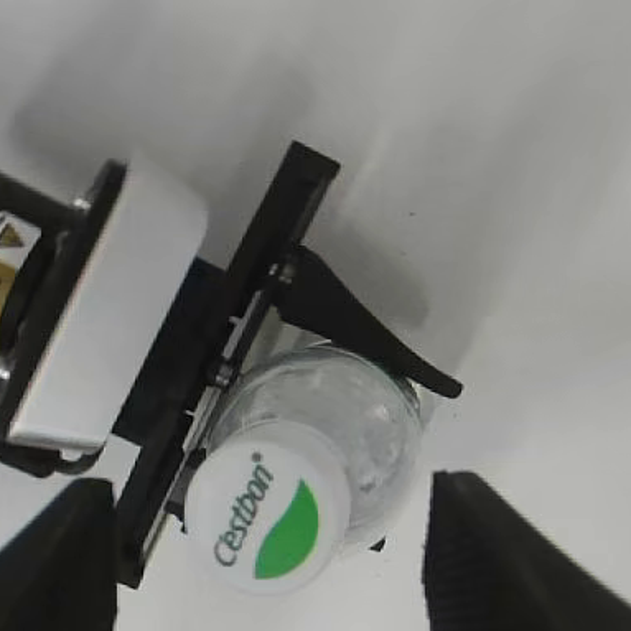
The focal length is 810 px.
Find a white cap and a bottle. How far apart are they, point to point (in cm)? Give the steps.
White cap: at (269, 498), depth ≈ 14.2 cm
Bottle: at (313, 444), depth ≈ 14.6 cm
Offset across the image ≈ 1.2 cm
Depth offset = 14.6 - 14.2 = 0.4 cm
Straight-line distance = sqrt(offset across the image^2 + depth offset^2) = sqrt(1.2^2 + 0.4^2) = 1.3 cm
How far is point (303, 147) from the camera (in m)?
0.256
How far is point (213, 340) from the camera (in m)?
0.236
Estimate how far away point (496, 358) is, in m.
0.309
